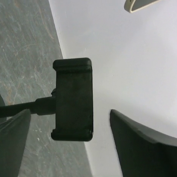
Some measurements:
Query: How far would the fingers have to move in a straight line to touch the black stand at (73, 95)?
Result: around 0.7 inches
